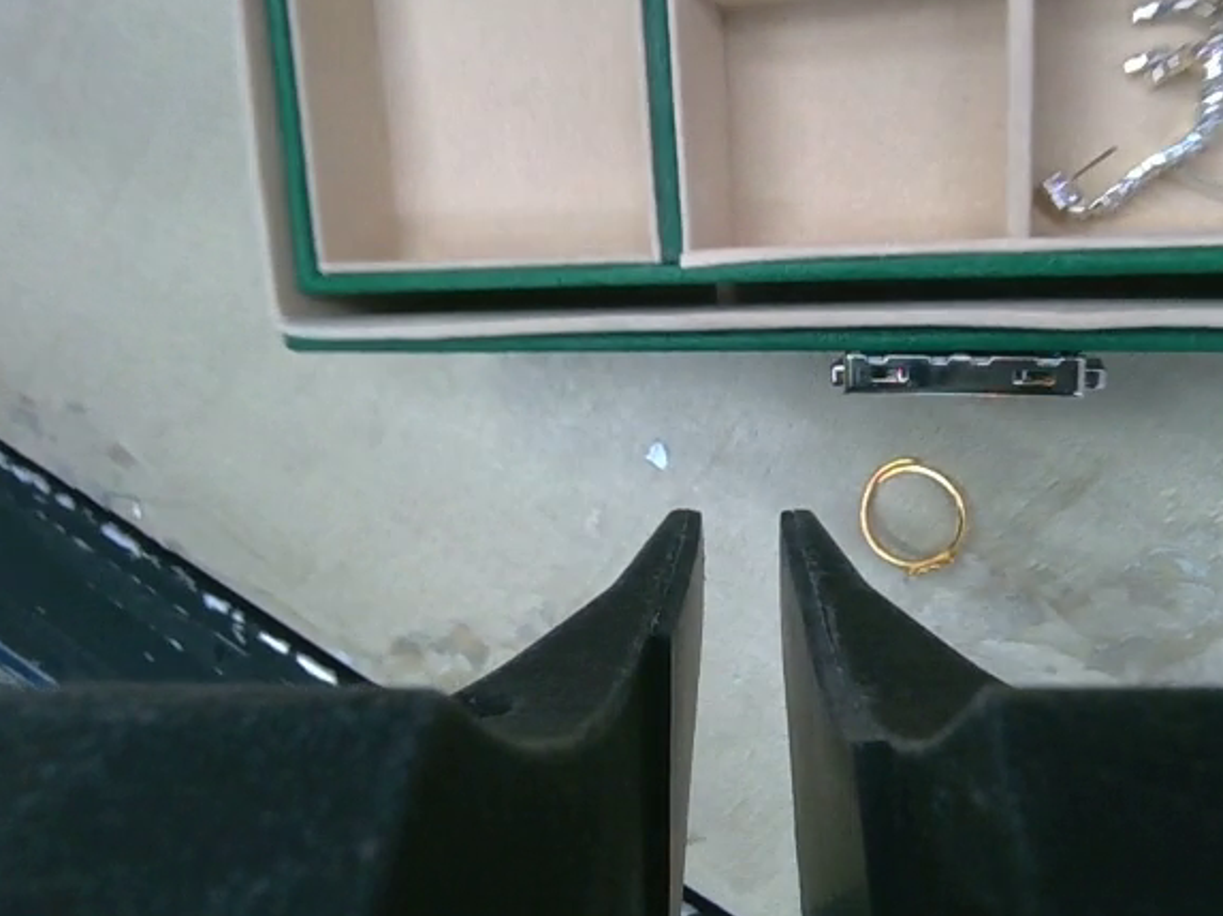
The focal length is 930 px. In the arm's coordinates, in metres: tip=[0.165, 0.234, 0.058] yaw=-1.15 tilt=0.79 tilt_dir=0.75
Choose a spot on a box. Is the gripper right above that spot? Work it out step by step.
Box: at (647, 124)
Spot straight below the gripper: (814, 470)
Gap right in the picture ≈ -0.009 m
Gap up in the picture ≈ 0.061 m
Picture right, in the arm's axes = (cos(yaw), sin(yaw)) = (cos(-1.15), sin(-1.15)) = (0.408, -0.913)
Picture up, in the arm's axes = (-sin(yaw), cos(yaw)) = (0.913, 0.408)
Move = gap right · picture right + gap up · picture up = -0.009 · (0.408, -0.913) + 0.061 · (0.913, 0.408) = (0.052, 0.033) m
Goal = tip + move = (0.165, 0.234) + (0.052, 0.033) = (0.217, 0.267) m
Length of the move = √(0.052² + 0.033²) = 0.062 m
Lined up (within 0.02 m)? 0.062 ≥ 0.02, so no
